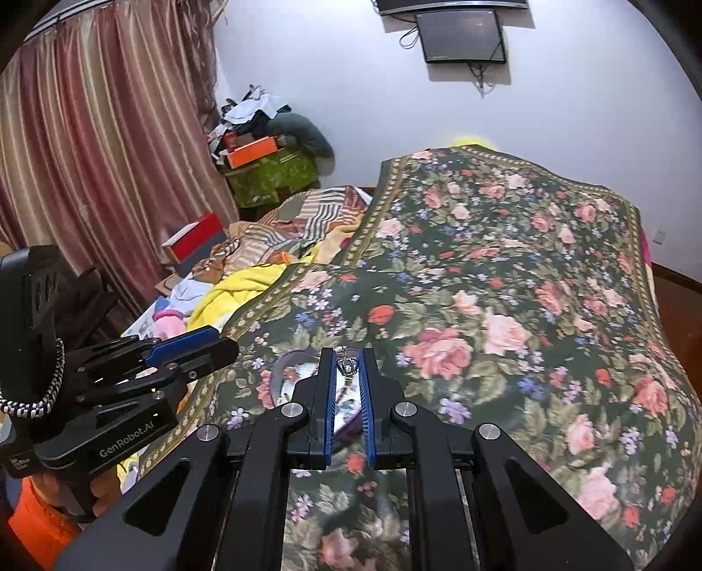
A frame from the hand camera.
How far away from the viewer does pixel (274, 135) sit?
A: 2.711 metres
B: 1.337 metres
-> B
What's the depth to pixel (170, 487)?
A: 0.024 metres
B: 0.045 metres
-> B
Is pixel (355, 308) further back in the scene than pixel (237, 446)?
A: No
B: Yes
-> B
